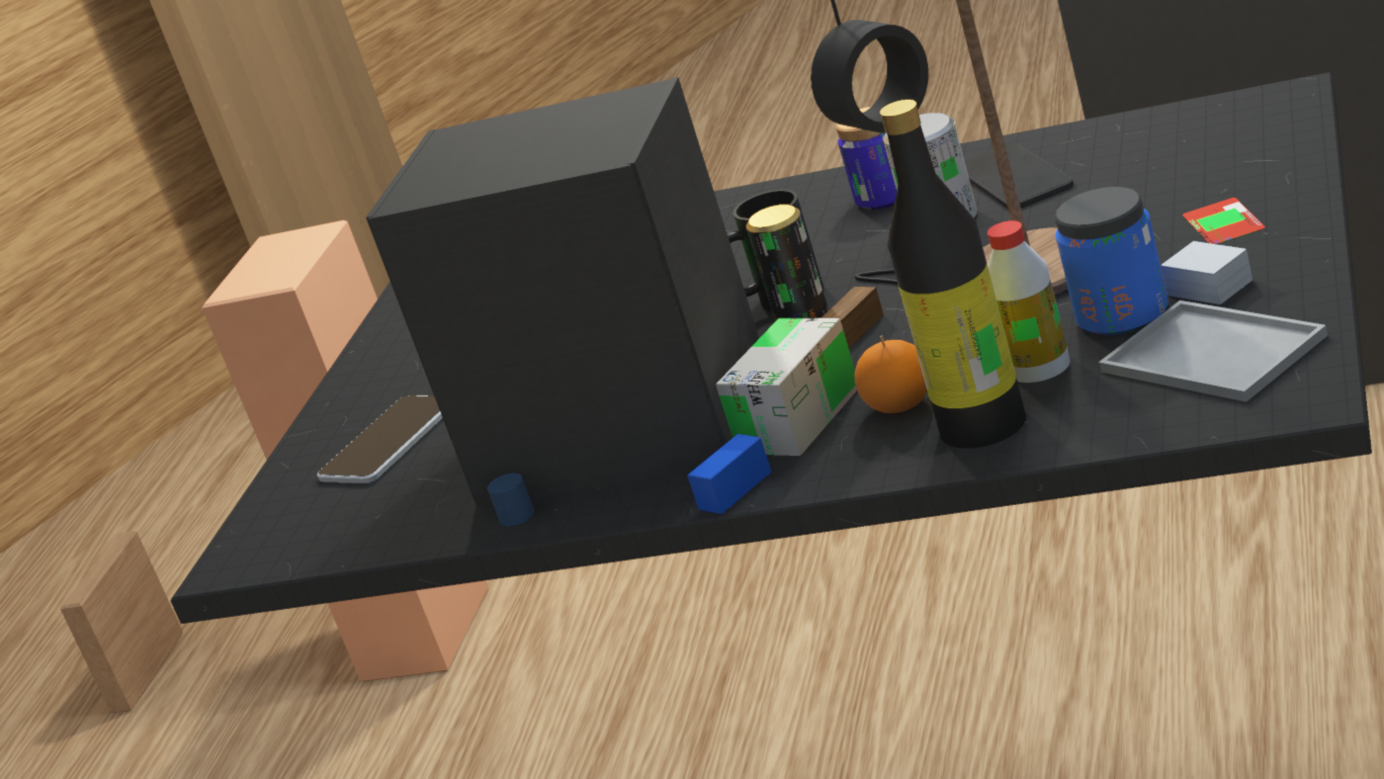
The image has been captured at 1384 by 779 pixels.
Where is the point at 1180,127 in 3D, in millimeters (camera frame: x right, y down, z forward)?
(517, -277, 2449)

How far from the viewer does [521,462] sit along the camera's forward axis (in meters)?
2.110

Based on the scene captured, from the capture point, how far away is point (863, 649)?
3.243 metres

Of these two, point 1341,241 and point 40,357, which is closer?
point 1341,241

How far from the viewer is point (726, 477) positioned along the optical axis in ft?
6.547

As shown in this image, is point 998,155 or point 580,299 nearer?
point 580,299

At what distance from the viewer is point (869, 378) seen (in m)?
2.039

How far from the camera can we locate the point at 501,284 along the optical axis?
2.022 metres

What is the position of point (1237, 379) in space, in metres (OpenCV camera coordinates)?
(0.456, -0.009, 1.940)

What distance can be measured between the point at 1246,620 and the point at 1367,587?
16.2 cm

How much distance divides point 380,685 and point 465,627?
0.526ft

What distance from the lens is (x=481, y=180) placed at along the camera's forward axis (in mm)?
2018

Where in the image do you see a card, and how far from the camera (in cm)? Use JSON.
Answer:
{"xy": [1223, 221], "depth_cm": 221.7}

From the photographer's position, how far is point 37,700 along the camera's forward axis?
150.27 inches

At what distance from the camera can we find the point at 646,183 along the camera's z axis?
1.966 meters

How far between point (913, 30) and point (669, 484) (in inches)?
141.94

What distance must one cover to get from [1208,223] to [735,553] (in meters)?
1.484

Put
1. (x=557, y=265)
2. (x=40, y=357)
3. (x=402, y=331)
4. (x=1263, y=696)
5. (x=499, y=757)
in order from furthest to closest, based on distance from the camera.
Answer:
(x=40, y=357), (x=499, y=757), (x=1263, y=696), (x=402, y=331), (x=557, y=265)

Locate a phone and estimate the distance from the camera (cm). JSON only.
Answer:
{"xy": [384, 441], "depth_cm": 231.0}
